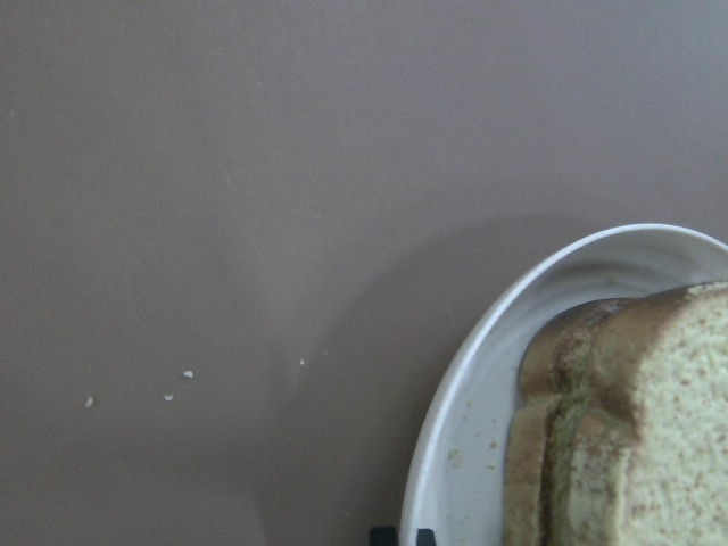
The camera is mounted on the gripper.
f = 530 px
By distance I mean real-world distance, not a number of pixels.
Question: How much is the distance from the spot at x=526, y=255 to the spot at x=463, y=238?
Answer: ~2.7 cm

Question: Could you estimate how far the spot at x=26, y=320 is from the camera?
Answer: ~15.3 cm

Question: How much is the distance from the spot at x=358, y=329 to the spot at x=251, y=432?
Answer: ~4.8 cm

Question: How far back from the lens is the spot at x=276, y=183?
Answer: ~17.6 cm

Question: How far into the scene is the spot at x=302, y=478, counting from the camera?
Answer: ~17.4 cm

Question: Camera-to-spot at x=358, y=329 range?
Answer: ~18.2 cm

